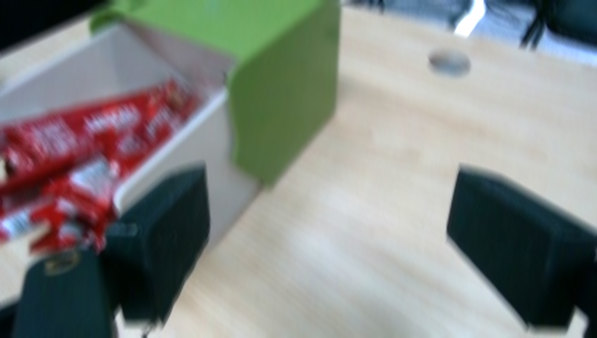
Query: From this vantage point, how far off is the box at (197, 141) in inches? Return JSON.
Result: {"estimate_in": 6.7}
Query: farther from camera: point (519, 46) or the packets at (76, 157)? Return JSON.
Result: {"estimate": "point (519, 46)"}
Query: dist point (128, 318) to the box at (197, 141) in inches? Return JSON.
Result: {"estimate_in": 4.6}
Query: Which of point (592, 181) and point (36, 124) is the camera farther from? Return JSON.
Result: {"estimate": "point (592, 181)"}
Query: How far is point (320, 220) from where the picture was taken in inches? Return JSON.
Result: {"estimate_in": 9.9}
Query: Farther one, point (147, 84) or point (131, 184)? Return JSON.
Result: {"estimate": "point (147, 84)"}
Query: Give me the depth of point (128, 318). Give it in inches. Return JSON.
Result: {"estimate_in": 2.6}
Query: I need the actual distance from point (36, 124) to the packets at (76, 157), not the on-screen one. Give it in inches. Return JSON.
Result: {"estimate_in": 1.2}
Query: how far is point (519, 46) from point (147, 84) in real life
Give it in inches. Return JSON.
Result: {"estimate_in": 17.6}
